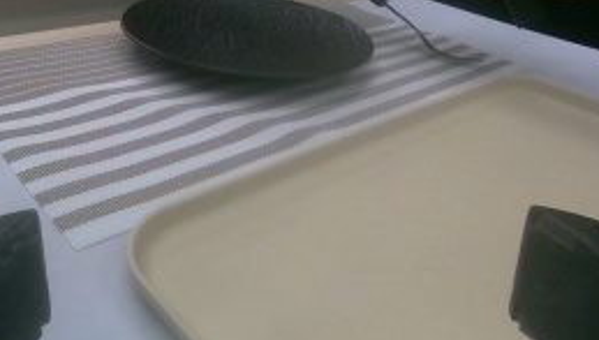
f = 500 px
Operator: Please compute the straight-line distance between the fork located at [433, 47] and the tray located at [387, 255].
Robot: 0.338 metres
Operator: Give me the range from the camera to the tray located at [387, 255].
Robot: 0.236 metres
Operator: Need the farther of the placemat located at [202, 128] and point [491, 47] from the camera.
Robot: point [491, 47]
Operator: nearer the camera? the fork located at [433, 47] or point [528, 121]
Robot: point [528, 121]
